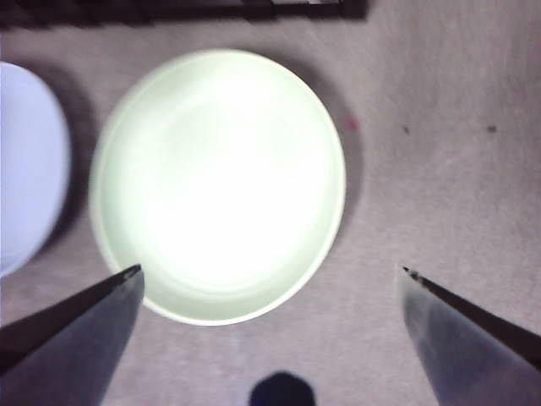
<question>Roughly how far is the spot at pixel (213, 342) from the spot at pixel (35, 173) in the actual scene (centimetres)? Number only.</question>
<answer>22.6</answer>
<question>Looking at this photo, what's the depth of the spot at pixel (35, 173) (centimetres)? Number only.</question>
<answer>35.3</answer>
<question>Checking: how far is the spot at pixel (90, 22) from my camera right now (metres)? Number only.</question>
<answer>0.339</answer>
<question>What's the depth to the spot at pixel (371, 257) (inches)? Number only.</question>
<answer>10.5</answer>
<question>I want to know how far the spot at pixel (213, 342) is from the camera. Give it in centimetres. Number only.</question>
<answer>29.8</answer>
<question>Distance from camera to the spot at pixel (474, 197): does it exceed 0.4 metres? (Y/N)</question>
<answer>N</answer>
